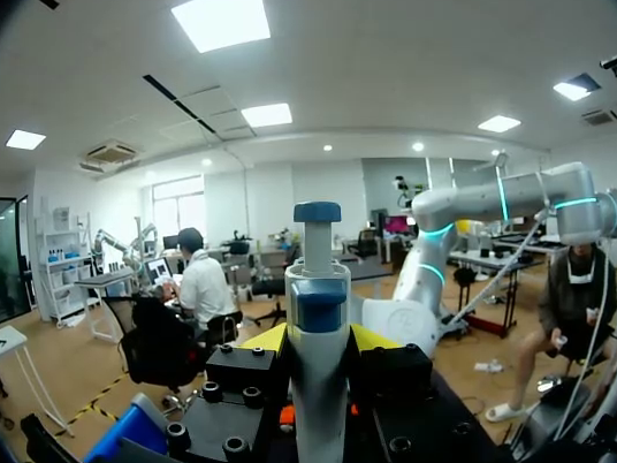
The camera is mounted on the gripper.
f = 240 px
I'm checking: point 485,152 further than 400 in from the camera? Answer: no
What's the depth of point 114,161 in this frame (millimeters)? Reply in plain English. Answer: The range from the camera to point 114,161 is 3154 mm.
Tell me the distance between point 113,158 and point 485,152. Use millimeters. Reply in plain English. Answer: The 3D distance between point 113,158 and point 485,152 comes to 7561 mm.
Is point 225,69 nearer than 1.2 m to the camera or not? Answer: no
